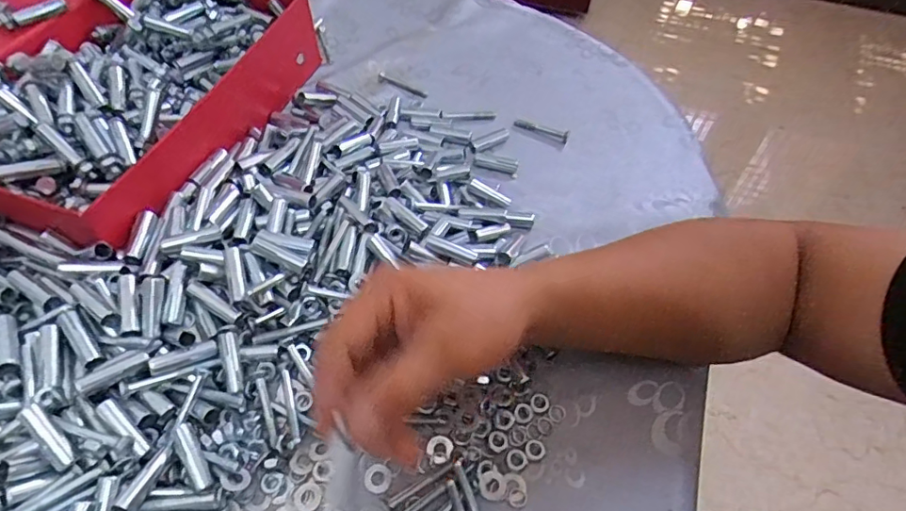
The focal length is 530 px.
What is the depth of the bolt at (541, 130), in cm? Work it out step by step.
Edges: (513, 124), (568, 138)
Physical span ≈ 5.6 cm
Span in the image = sqrt((568 - 513)^2 + (138 - 124)^2) = 57 px
Depth = focal length * physical span / span in the image = 530 * 5.6 / 57 = 52.1 cm
